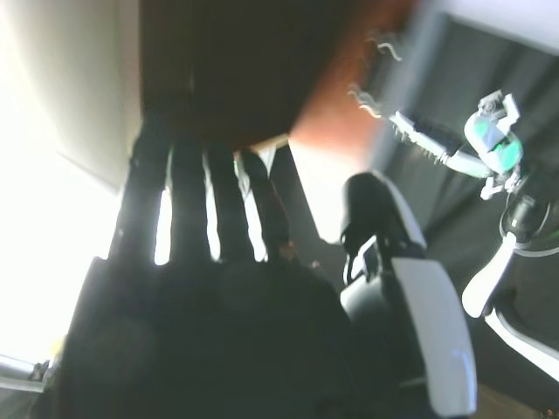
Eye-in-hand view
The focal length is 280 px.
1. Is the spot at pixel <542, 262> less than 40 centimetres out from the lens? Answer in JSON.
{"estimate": false}
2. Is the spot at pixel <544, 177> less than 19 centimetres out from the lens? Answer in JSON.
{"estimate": false}
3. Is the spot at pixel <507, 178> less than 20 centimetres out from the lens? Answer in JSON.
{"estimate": false}
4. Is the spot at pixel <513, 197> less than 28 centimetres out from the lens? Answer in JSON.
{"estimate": false}
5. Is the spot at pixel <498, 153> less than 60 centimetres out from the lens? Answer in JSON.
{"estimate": true}
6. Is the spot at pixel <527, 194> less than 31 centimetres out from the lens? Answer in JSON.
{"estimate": false}
